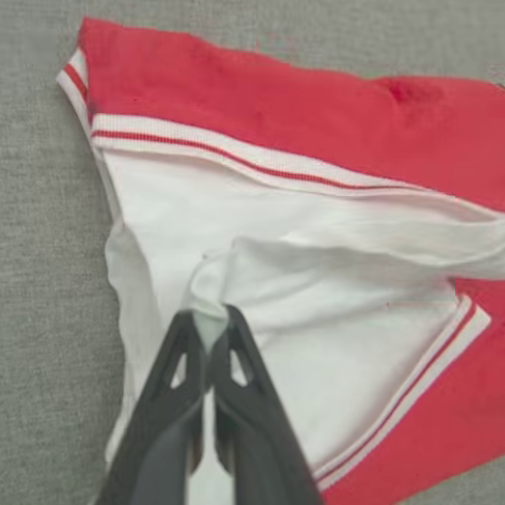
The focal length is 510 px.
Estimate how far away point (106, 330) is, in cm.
16.6
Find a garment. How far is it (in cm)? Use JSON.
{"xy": [233, 134], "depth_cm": 19.0}
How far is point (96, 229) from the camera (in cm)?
17.3
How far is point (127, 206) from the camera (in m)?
0.17
